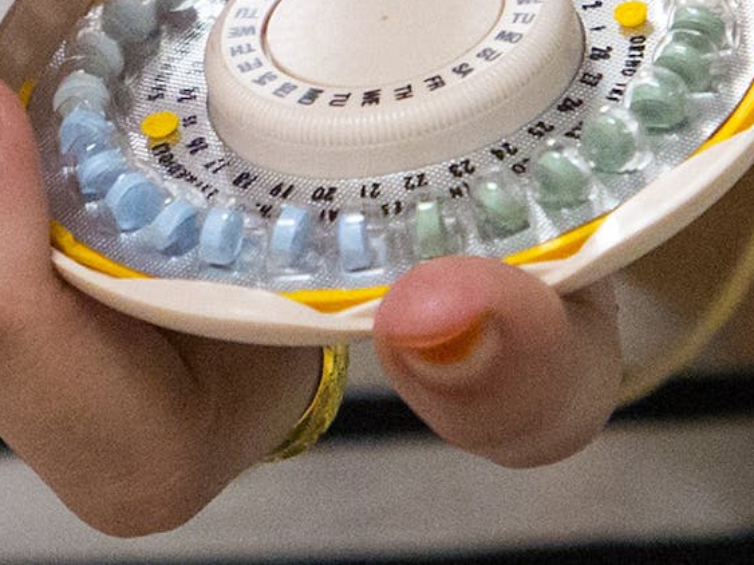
**Can you tell how far the central dial at <391, 48> is from the camera? Round it.**
25cm

